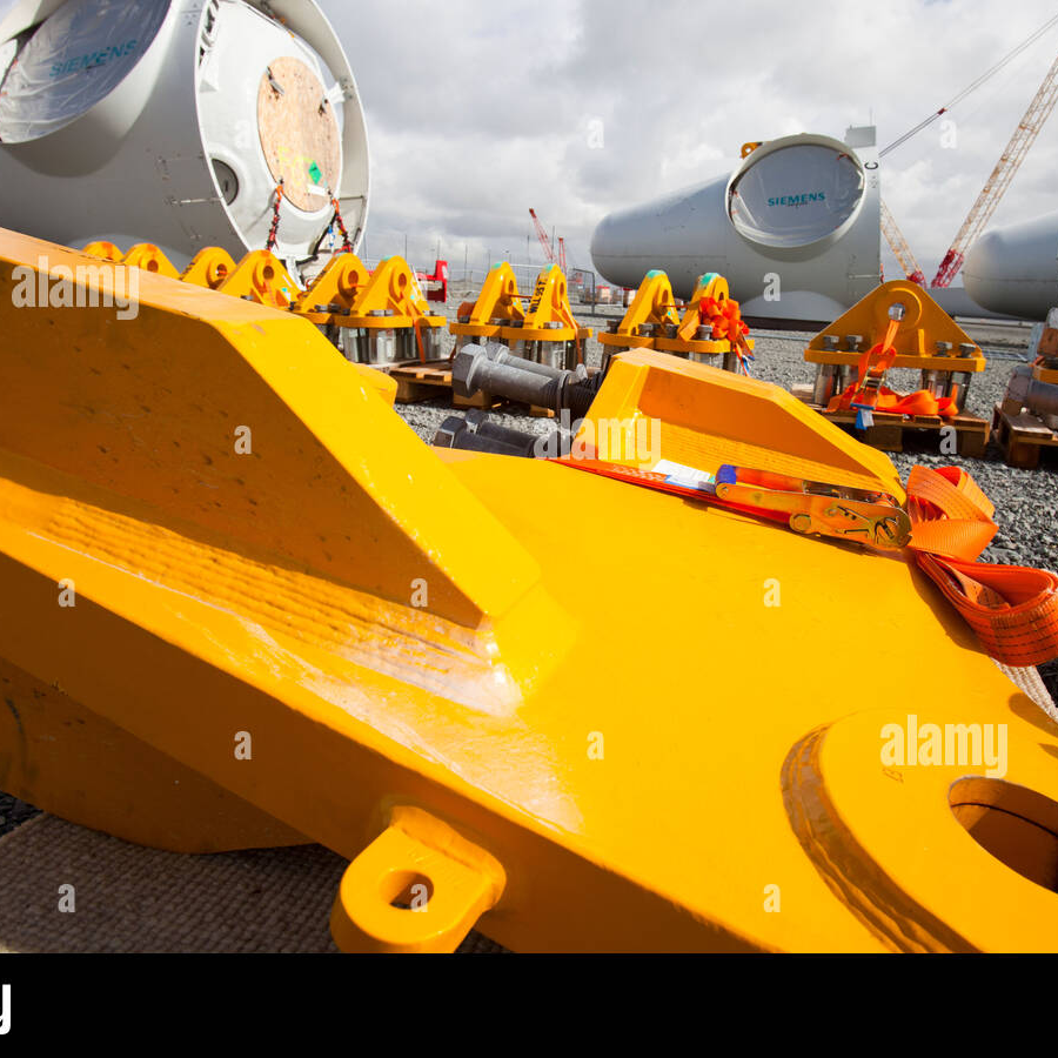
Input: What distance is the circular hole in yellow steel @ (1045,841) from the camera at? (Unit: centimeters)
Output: Estimated at 65.0 centimeters.
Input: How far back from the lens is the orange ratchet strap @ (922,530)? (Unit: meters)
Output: The depth is 1.085 meters.
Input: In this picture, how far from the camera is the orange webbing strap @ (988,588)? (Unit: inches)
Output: Roughly 40.3 inches from the viewpoint.
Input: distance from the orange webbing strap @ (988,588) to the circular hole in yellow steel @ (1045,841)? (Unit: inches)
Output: approx 16.6 inches
